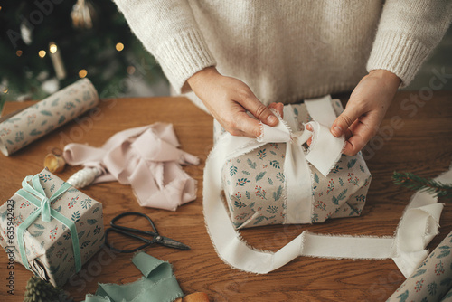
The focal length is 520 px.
farther one between the surface at <102, 109> and the small wrapped gift seen at <271, 179>: the surface at <102, 109>
farther one between the surface at <306, 79> and the surface at <397, 60>: the surface at <306, 79>
Euclidean the knit sweater cuff seen at <183, 57>–the small wrapped gift seen at <271, 179>: 232 mm
the knit sweater cuff seen at <183, 57> range from camera: 805 mm
straight-line distance the scissors seen at <142, 232> to the surface at <102, 109>: 315 mm
line length the surface at <397, 60> to the surface at <324, 159>: 197 mm
